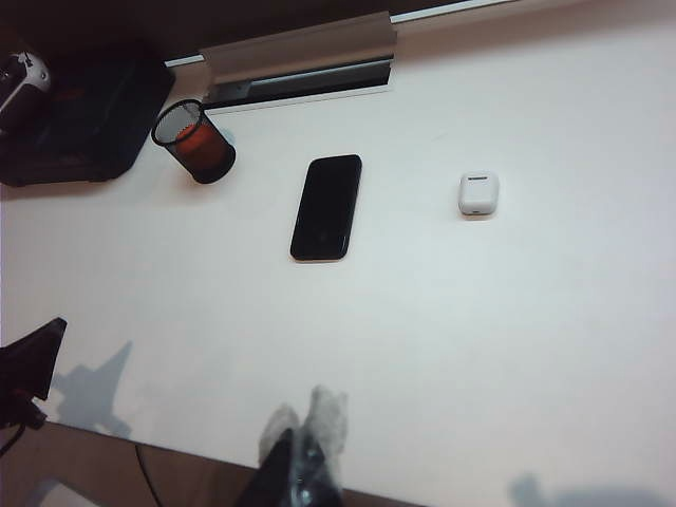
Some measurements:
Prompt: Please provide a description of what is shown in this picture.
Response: The picture shows a white desktop holding a black phone, a small white earbud case and a black mesh cup with something orange-red visible inside, with a dark boxy object at the upper left.

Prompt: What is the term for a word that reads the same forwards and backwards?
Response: Such a word is called a palindrome.

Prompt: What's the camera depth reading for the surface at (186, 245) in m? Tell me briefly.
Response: The surface at (186, 245) sits about 0.730 metres away.

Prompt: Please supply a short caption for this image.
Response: Phone, earbud case and mesh cup on a desk

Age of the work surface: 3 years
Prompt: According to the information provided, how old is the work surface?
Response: The work surface is 3 years old.

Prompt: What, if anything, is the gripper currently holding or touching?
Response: Nothing

